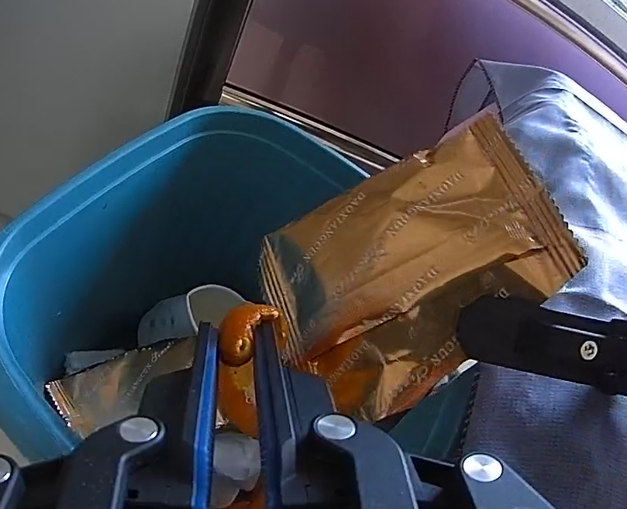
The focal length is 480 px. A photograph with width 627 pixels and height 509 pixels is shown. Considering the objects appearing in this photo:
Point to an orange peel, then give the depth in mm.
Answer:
[246,325], 120 mm

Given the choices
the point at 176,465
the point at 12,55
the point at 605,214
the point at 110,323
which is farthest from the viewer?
the point at 12,55

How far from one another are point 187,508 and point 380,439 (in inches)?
1.37

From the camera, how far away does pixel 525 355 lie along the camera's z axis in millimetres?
121

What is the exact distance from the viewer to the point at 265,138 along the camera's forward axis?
0.246 m

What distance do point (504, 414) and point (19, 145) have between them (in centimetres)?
76.5

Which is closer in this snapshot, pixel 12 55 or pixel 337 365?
pixel 337 365

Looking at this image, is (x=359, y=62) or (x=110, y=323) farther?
(x=359, y=62)

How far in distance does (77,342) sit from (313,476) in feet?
0.744

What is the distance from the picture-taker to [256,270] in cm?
29.7

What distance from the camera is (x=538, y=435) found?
14.3 centimetres

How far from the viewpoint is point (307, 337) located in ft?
0.459

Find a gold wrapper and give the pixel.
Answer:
(111, 384)

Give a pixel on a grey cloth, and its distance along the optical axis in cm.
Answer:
[614, 273], 19.4 cm

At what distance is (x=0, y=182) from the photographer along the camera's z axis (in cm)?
72.0

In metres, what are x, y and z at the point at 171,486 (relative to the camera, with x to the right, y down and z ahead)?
(-0.021, 0.038, 0.068)

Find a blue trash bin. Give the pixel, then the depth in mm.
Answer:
(42,273), 177 mm

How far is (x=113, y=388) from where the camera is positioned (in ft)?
0.797

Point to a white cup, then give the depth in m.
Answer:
(208, 302), 0.286 m

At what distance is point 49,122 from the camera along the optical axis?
606 millimetres

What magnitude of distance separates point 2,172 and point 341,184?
2.377ft

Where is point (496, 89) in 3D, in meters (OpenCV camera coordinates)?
(0.177, -0.149, 0.408)
